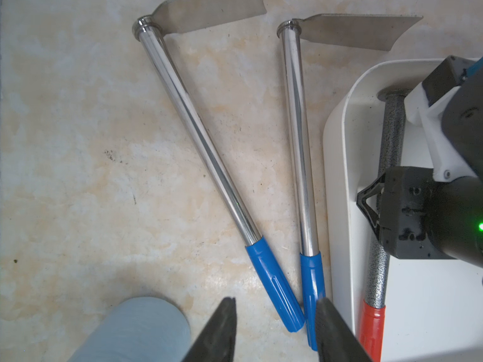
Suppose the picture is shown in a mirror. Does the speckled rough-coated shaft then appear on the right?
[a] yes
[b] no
b

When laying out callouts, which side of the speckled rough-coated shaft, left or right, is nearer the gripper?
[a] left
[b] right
a

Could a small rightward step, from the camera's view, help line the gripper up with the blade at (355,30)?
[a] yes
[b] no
a

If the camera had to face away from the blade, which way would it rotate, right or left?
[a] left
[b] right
a

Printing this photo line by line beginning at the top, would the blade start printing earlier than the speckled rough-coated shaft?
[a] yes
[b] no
a

